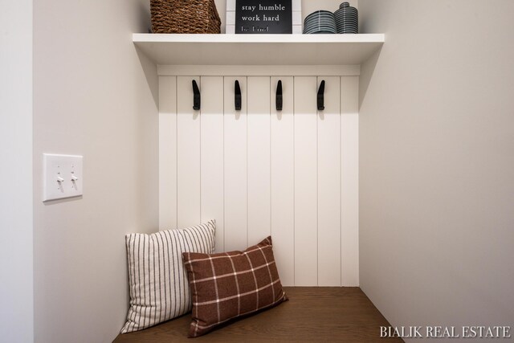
Before I do anything, I need to know how wide the stacked bowl at pixel 320,22 is. Report lengths in cm. Roughly is fine. -> 13
is the light switch plate thinner than 20 centimetres across
(yes/no) -> yes
How long do you think the white striped pillow at pixel 162,273 is in cm? Roughly is fine. -> 47
What's the span of the white floating shelf along its longest direction in cm? Roughly is fine. -> 105
the light switch plate or the white floating shelf nearer to camera -> light switch plate
